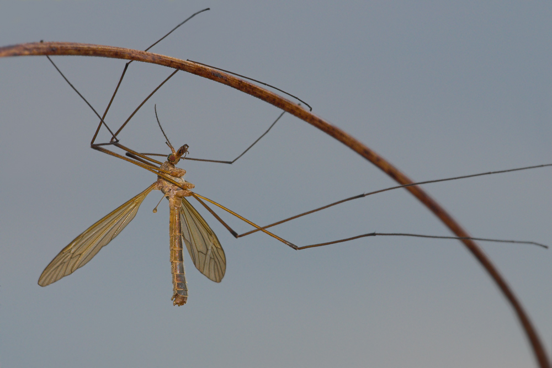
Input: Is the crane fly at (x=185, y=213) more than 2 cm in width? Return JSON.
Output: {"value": true}
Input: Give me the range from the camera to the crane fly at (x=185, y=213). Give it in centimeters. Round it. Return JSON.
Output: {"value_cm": 9}
